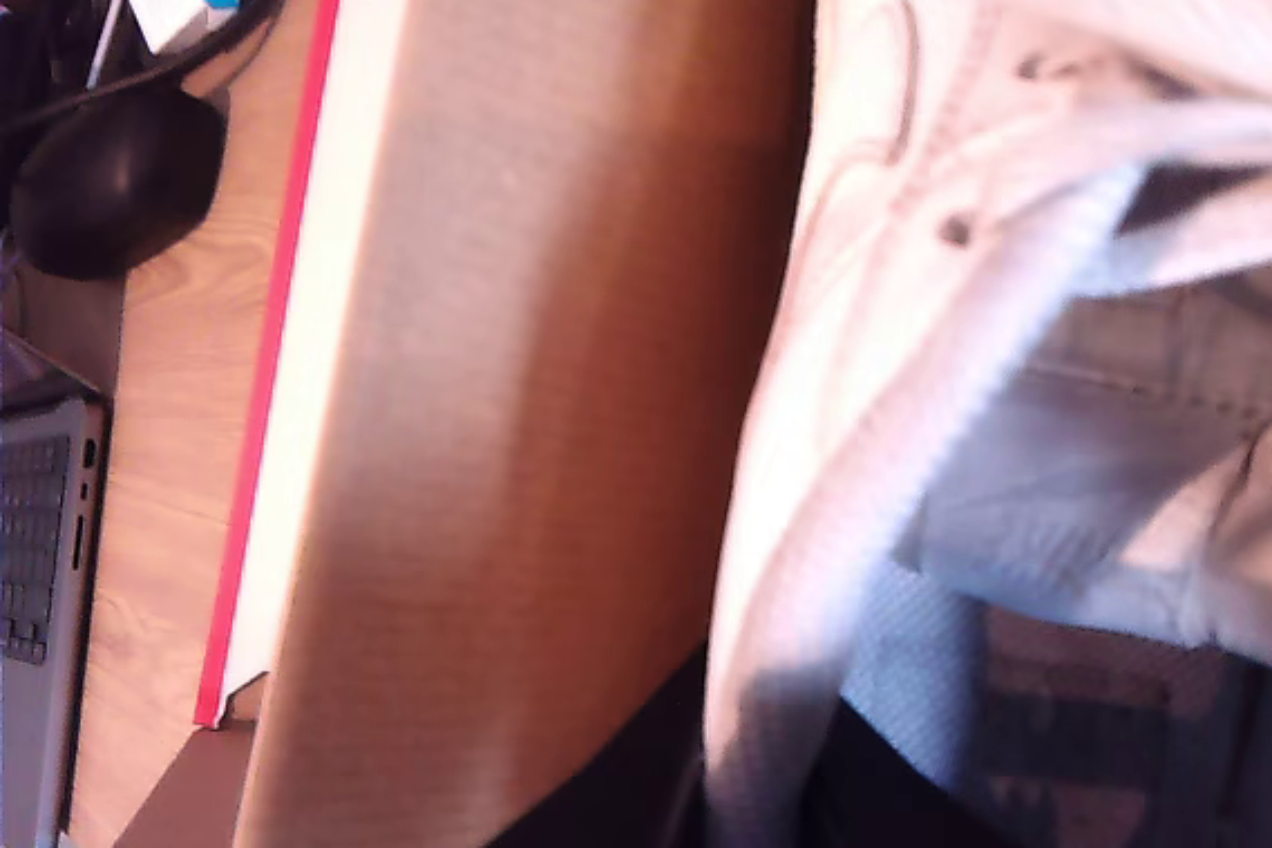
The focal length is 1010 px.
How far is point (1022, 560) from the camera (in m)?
0.16
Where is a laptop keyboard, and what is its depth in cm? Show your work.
Location: (34, 567)
Endpoints: (34, 441), (34, 663)
Size in pixels = 663 - 441 = 222 px
Real size ≈ 12.0 cm
Distance from the camera = focal length * real size / size in pixels = 1010 * 12.0 / 222 = 54.6 cm
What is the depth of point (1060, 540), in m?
0.16
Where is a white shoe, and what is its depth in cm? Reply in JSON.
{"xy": [940, 365], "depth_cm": 9.5}
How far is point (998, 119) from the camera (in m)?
0.11
